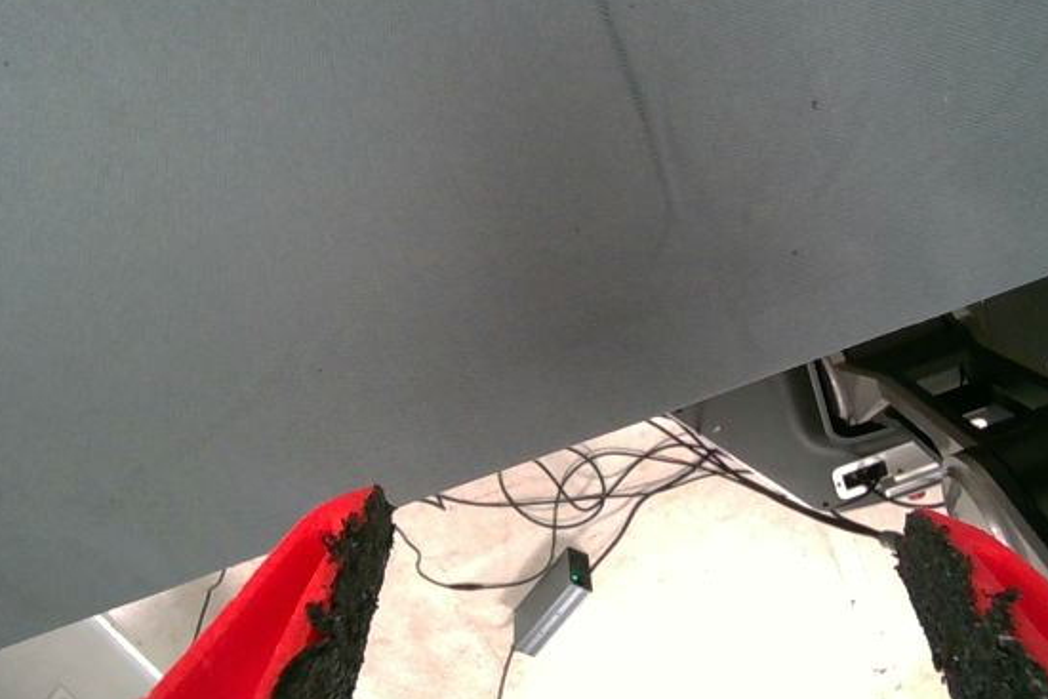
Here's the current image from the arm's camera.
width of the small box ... 0.08 metres
